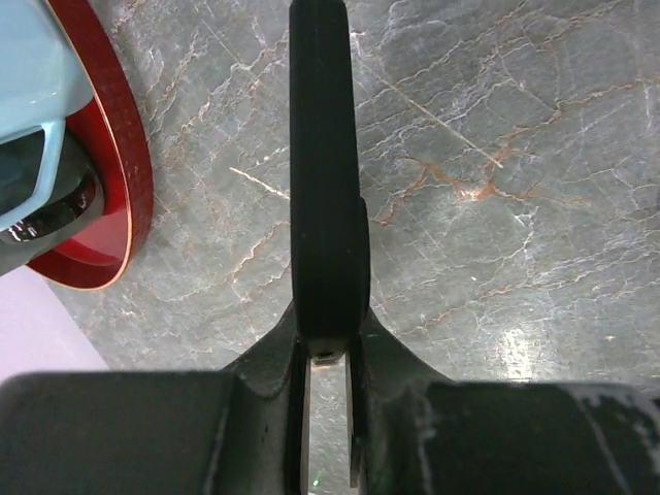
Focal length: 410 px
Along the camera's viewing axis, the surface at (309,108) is 7.8 cm out.
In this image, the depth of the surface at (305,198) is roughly 7.4 cm.
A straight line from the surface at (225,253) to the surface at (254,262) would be 2.4 cm long.
